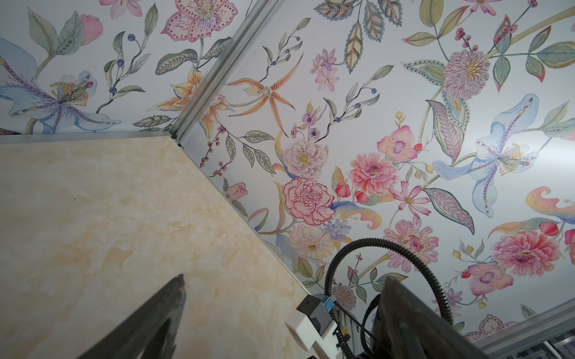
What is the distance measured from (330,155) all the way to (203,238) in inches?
14.61

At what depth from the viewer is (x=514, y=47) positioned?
42.7 centimetres

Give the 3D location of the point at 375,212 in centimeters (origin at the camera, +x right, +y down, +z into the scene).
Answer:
(25.1, 9.7, 56.1)

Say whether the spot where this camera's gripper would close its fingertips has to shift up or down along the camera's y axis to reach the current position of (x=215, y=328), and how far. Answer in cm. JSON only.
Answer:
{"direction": "down", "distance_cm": 18.2}

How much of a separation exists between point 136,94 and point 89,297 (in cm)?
36.2

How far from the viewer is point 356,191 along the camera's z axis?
0.56m

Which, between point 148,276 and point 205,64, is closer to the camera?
point 148,276

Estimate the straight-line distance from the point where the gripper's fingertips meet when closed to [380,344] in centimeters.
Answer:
25.0

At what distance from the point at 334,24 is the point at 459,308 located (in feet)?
2.58

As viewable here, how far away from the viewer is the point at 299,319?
235mm

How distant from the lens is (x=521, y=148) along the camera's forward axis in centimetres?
45.9

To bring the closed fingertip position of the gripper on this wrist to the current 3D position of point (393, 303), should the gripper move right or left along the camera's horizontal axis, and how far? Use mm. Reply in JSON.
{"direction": "right", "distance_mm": 48}

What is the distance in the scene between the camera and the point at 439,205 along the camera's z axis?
52.1cm

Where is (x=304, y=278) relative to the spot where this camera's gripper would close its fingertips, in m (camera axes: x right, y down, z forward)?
(0.062, 0.261, 0.555)

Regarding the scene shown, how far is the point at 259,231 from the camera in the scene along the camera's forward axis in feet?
2.14

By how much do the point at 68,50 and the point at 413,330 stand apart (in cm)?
47.2

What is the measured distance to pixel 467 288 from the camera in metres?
0.55

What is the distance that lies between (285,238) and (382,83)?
48.7 cm

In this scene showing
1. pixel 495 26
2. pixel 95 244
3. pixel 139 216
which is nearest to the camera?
pixel 95 244

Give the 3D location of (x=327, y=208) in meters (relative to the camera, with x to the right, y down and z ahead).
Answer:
(0.123, 0.090, 0.588)

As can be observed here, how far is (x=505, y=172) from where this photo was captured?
47.6 centimetres

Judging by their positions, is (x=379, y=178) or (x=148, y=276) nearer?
(x=148, y=276)

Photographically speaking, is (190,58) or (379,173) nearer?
(190,58)

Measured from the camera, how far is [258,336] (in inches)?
14.57

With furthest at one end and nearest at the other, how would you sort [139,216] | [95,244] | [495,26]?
[495,26] → [139,216] → [95,244]

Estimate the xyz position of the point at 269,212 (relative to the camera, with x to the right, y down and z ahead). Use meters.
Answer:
(-0.047, 0.111, 0.633)

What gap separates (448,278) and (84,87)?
35.90 inches
